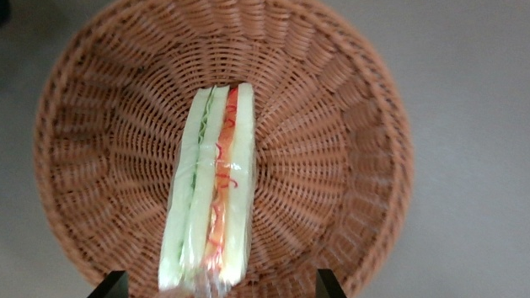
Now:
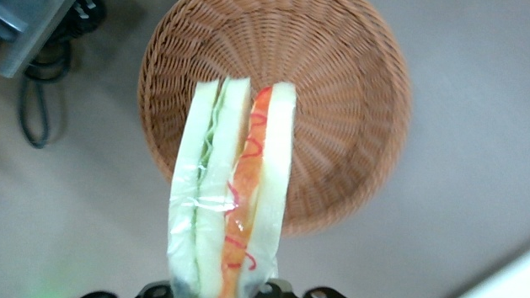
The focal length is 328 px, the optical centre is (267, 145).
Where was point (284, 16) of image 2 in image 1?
[252, 47]
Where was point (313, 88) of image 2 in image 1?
[283, 144]
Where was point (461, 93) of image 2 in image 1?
[463, 165]
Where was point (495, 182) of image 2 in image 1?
[496, 276]
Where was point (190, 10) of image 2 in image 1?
[122, 23]
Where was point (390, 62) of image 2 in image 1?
[388, 122]
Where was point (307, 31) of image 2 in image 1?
[280, 70]
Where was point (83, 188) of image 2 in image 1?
out of view
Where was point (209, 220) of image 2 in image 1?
moved
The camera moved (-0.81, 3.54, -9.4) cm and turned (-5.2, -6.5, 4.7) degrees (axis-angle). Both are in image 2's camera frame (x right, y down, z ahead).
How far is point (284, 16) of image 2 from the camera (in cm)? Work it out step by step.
In image 1: (252, 47)
Lens distortion: small
Without the rotation = (252, 47) rotated by (5.2, 6.5, -4.7) degrees = (280, 14)
Shift in x = 280 - 284 = -4 px, too small to triangulate
Estimated depth: about 35.6 cm
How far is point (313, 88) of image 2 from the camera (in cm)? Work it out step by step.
In image 1: (283, 144)
Lens distortion: small
Without the rotation = (283, 144) rotated by (5.2, 6.5, -4.7) degrees = (319, 111)
Shift in y = 111 - 88 = 23 px
Pixels from centre = 111 - 145 = -34 px
Depth = (focal length * move down - pixels from centre * move ahead) / shift = (328 * 3.54 - (-34) * (-9.4)) / 23 = (1161.12 - 319.6) / 23 = 841.52 / 23 = 36.6 cm
